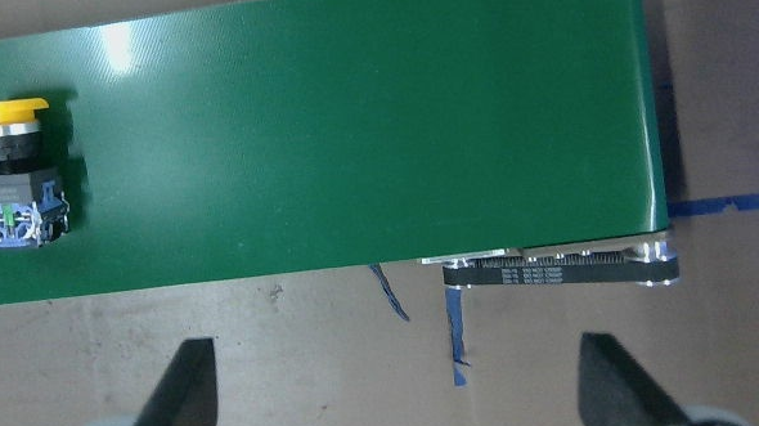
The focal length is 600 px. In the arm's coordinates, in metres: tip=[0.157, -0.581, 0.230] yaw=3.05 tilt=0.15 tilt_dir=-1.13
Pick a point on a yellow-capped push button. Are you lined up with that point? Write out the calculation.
Yellow-capped push button: at (14, 111)
Where the gripper would land: (397, 246)
Gap right in the image ≈ -0.207 m
Gap up in the image ≈ 0.077 m
Image right, in the arm's axes = (cos(yaw), sin(yaw)) = (cos(3.05), sin(3.05)) = (-0.996, 0.091)
Image up, in the arm's axes = (-sin(yaw), cos(yaw)) = (-0.091, -0.996)
Move = gap right · image right + gap up · image up = -0.207 · (-0.996, 0.091) + 0.077 · (-0.091, -0.996) = (0.199, -0.096) m
New position = tip + move = (0.157, -0.581) + (0.199, -0.096) = (0.356, -0.677) m
Length of the move = √(0.199² + (-0.096)²) = 0.221 m
Lined up (within 0.02 m)? 0.221 ≥ 0.02, so no
